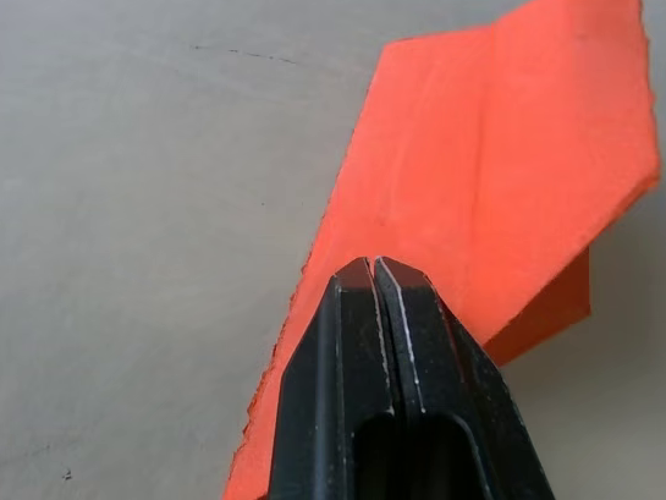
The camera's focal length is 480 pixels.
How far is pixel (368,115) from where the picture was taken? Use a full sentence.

From the look of it, pixel (368,115) is 142 mm from the camera.

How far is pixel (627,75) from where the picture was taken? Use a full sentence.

Seen from the camera, pixel (627,75) lies at a depth of 98 mm.

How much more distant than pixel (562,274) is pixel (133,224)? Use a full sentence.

The difference in camera distance, pixel (133,224) minus pixel (562,274), is 25 mm.

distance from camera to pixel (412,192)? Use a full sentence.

The camera is separated from pixel (412,192) by 120 mm.

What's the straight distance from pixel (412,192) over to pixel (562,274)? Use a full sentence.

As the crow flies, pixel (412,192) to pixel (562,274) is 43 mm.

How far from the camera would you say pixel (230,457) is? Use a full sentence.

The z-distance from the camera to pixel (230,457) is 90 mm.

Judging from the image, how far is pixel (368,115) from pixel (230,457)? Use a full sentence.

The straight-line distance between pixel (368,115) and pixel (230,457) is 99 mm.

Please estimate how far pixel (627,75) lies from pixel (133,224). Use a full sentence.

distance from pixel (627,75) to pixel (133,224) is roughly 113 mm

